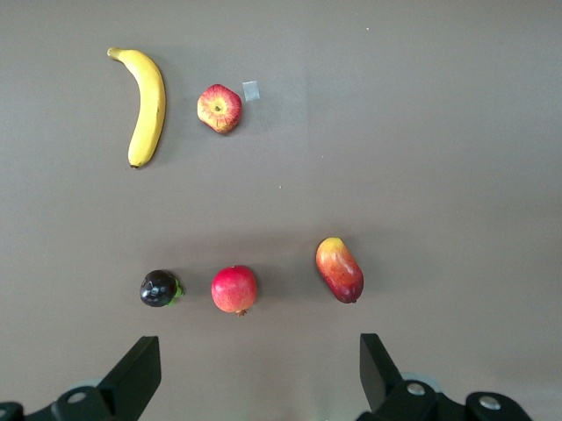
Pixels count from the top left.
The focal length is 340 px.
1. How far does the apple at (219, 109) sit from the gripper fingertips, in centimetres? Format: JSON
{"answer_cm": 42.4}
